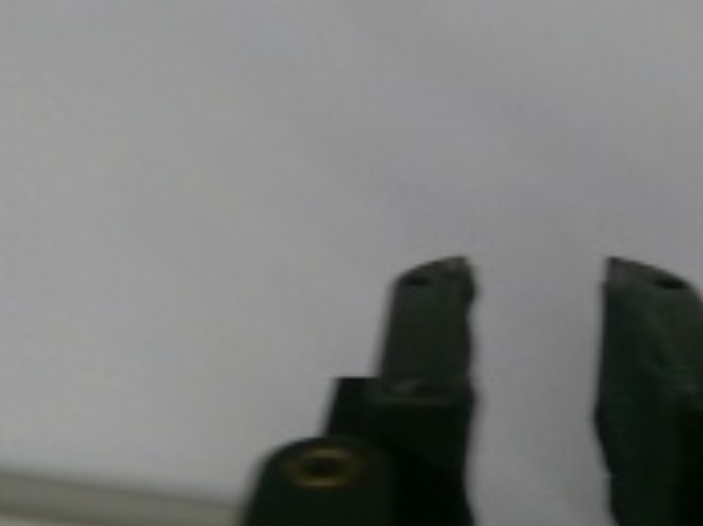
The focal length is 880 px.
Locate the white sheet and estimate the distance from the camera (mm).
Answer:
[98, 86], 193 mm

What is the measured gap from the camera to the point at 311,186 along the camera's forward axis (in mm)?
178

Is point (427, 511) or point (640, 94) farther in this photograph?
point (640, 94)

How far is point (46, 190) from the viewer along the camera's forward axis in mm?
183

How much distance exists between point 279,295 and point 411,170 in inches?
1.46

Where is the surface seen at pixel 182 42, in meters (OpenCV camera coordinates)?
(-0.036, -0.049, 0.197)

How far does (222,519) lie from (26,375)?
0.049 m

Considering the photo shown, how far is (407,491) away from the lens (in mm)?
78

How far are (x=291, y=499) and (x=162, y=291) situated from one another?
107 millimetres

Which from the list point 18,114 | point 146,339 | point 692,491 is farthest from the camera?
point 18,114

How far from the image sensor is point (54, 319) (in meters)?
0.170

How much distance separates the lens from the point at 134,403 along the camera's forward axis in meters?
0.162

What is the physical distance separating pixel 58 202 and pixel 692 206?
0.127 m

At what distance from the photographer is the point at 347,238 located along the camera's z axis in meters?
0.173

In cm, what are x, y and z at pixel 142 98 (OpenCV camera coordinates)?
(-4.4, -3.5, 19.1)

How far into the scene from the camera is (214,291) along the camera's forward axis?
170 millimetres

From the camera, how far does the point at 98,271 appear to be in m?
0.174

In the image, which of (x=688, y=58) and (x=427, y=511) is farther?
(x=688, y=58)
